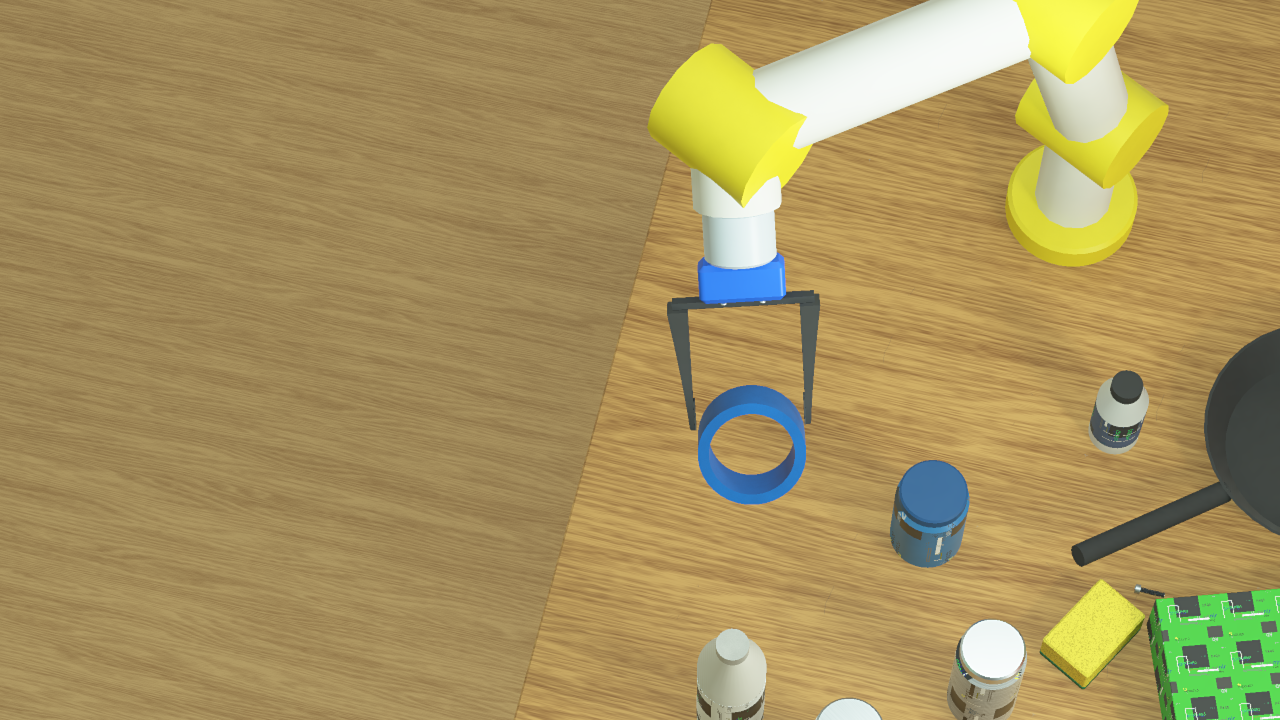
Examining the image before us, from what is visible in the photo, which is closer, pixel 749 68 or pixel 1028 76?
pixel 749 68

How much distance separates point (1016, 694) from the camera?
292.5 cm

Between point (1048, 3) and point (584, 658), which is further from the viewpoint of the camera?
point (584, 658)

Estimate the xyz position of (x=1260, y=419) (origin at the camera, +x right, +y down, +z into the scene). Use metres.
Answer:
(0.610, 0.058, 3.105)

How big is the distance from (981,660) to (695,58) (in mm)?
616

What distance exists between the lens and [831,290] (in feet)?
10.420

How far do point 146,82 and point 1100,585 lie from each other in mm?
1568

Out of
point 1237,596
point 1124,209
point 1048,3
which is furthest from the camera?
point 1124,209

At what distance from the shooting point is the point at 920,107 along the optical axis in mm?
3265

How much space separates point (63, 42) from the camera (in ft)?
13.218

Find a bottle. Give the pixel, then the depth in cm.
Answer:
[1118, 413], 302.1 cm

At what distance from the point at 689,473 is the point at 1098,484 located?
39.9 cm

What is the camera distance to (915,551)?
3.010 metres

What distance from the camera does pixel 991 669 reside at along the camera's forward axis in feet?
9.370

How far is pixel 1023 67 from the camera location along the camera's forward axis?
129.29 inches

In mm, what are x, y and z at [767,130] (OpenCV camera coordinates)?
(107, -192, 2649)

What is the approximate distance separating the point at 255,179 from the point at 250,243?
0.295 ft

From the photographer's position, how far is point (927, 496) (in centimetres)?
295.6

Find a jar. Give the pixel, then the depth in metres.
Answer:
(929, 514), 2.948 metres
